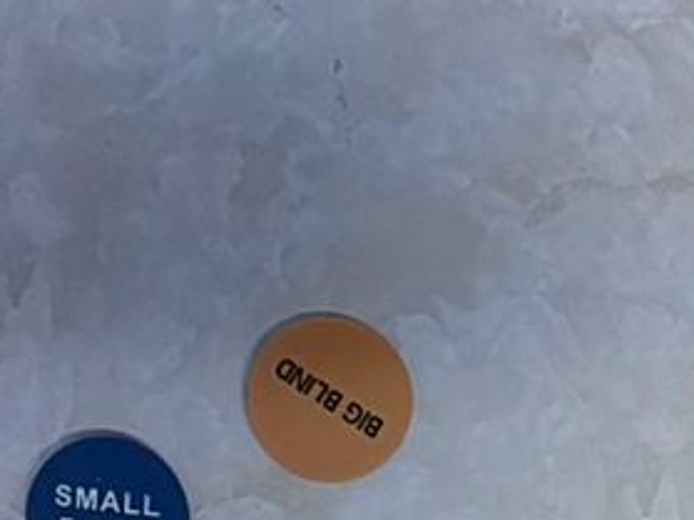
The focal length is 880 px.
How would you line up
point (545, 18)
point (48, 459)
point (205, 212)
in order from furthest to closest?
1. point (545, 18)
2. point (205, 212)
3. point (48, 459)

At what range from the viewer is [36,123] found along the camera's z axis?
27.1 centimetres

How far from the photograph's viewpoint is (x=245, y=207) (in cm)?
27.0

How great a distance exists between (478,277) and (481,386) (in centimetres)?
3.4

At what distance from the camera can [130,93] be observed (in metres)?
0.276

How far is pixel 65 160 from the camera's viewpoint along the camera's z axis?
0.884ft

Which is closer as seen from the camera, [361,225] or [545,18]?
[361,225]

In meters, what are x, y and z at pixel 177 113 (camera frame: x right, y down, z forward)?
(-0.055, -0.046, 0.276)

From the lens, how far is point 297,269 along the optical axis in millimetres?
267

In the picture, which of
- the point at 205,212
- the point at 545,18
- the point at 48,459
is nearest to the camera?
the point at 48,459

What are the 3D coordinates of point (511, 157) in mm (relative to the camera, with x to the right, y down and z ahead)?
(53, -33, 281)

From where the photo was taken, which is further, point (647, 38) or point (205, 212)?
point (647, 38)

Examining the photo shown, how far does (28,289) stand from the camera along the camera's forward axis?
0.259 meters

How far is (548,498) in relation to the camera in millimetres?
256

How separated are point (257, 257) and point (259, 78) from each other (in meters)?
0.059

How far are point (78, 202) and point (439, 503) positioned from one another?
0.467 ft

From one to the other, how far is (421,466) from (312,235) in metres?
0.077

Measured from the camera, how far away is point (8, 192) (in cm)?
26.5

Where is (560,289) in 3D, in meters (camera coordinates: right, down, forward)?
(0.067, 0.010, 0.272)

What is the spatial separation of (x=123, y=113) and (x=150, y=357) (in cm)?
7.8

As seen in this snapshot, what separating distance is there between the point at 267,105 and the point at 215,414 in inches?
3.87

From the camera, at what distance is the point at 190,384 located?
0.842 ft
